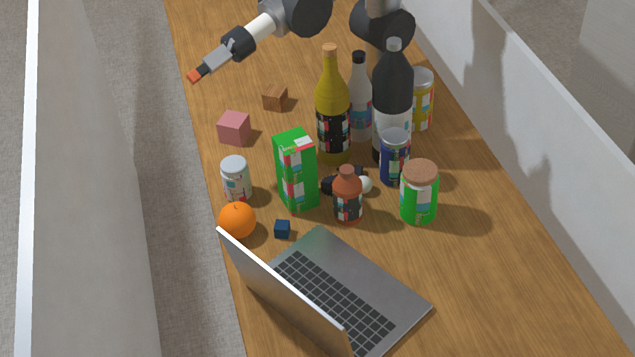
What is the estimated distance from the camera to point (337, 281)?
4.464ft

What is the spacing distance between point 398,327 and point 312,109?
2.228 feet

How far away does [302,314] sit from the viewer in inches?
46.81

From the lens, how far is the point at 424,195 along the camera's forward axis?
140.1cm

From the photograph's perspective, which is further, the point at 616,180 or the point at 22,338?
the point at 616,180

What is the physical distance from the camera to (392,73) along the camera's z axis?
1.431 meters

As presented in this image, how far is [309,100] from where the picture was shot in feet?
5.885

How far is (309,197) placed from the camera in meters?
1.493

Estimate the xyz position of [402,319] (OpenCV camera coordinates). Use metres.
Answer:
(0.157, 0.259, 1.293)

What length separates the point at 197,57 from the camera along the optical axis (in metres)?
1.960

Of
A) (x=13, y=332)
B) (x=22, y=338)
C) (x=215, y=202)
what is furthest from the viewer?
(x=13, y=332)

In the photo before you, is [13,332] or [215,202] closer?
[215,202]

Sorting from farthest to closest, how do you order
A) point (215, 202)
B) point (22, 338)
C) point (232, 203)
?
point (215, 202) → point (232, 203) → point (22, 338)

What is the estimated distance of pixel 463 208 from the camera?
1.498m

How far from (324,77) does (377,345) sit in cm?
56.0

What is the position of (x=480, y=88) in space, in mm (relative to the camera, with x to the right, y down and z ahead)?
(439, -244, 1896)

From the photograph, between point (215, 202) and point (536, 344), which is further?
point (215, 202)

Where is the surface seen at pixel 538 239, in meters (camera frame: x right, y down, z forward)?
(0.449, 0.123, 1.427)

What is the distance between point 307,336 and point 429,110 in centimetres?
64.4

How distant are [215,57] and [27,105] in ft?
1.217

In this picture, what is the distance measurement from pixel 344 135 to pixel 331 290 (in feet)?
1.236

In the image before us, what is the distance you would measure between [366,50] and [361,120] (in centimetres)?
20.3

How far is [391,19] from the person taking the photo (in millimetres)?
1607
